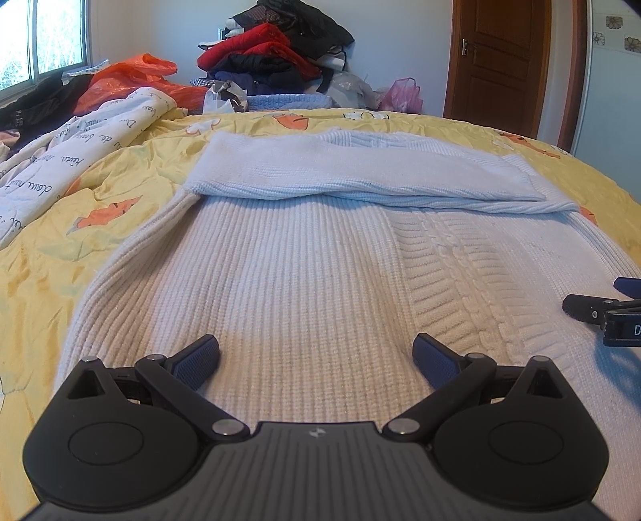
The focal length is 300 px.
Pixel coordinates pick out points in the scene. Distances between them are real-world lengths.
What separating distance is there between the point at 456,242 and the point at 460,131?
1.554 ft

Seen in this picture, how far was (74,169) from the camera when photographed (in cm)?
29.9

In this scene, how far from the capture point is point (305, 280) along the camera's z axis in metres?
0.176

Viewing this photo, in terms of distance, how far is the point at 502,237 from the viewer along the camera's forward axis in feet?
0.724

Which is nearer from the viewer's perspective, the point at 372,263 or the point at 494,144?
the point at 372,263

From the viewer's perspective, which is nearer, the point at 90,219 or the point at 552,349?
the point at 552,349

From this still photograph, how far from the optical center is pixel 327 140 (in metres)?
0.360

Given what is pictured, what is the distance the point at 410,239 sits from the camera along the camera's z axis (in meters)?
0.213

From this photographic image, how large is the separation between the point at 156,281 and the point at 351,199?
17.0 centimetres

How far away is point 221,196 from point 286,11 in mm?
1752

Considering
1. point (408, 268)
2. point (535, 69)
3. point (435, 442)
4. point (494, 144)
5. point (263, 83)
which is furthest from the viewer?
point (535, 69)

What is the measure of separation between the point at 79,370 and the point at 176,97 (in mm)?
850

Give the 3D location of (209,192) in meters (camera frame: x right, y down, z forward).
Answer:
(-0.090, -0.062, 0.236)

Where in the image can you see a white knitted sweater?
(305,273)

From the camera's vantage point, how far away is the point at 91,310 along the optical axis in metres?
0.121

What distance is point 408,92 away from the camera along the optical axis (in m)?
1.658

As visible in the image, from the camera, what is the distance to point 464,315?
156 millimetres

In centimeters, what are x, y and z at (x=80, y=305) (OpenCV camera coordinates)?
(-12.5, 2.0, 12.2)

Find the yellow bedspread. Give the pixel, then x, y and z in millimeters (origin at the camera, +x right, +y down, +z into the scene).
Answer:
(120, 188), at (-239, -96, 301)

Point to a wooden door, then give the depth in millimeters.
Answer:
(501, 60), 1551 millimeters
